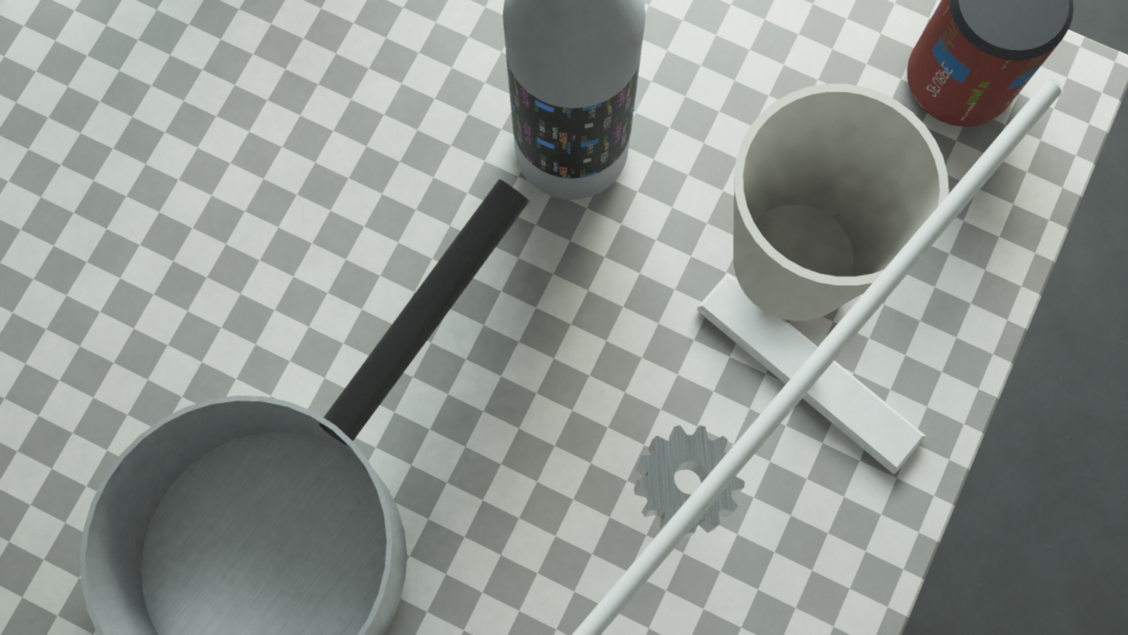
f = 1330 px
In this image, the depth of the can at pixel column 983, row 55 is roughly 793 mm.
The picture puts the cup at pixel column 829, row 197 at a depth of 530 mm.
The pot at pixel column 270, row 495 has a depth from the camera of 825 mm.
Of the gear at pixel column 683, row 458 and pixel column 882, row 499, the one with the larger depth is pixel column 882, row 499.
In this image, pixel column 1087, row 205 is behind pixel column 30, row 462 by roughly 765 mm.
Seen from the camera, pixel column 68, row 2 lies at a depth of 913 mm.
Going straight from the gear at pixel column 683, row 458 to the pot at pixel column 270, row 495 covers 469 mm.
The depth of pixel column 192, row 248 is 869 mm.
